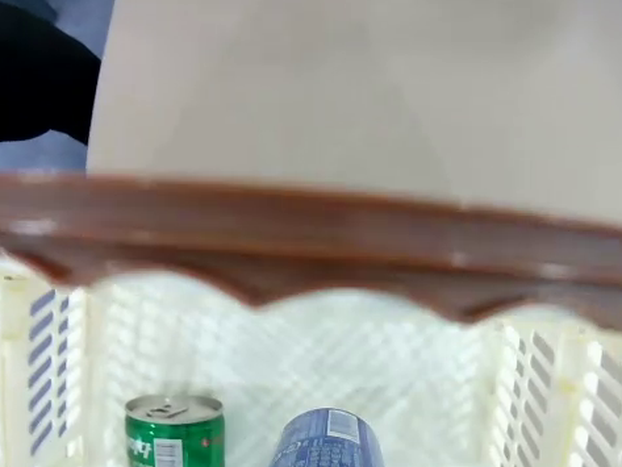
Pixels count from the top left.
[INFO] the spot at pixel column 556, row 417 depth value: 6.7 in.
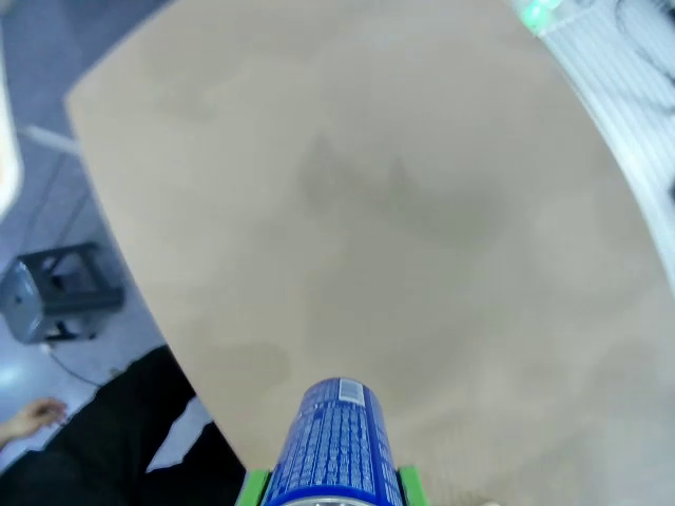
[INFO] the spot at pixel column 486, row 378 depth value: 17.9 in.
